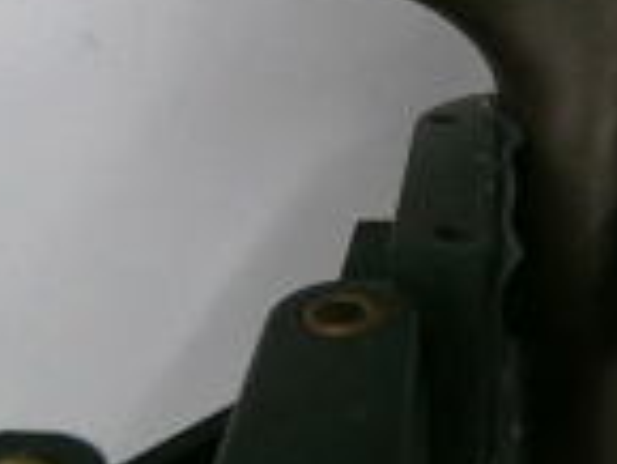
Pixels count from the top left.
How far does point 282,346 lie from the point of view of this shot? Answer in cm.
Estimated at 7.2 cm.
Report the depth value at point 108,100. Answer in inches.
The camera is 6.0 in from point 108,100.
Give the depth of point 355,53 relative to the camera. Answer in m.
0.143 m, roughly.
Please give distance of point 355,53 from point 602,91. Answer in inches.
Estimated: 2.2 in.
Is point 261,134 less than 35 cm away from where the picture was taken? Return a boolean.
True
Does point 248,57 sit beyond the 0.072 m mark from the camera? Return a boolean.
True
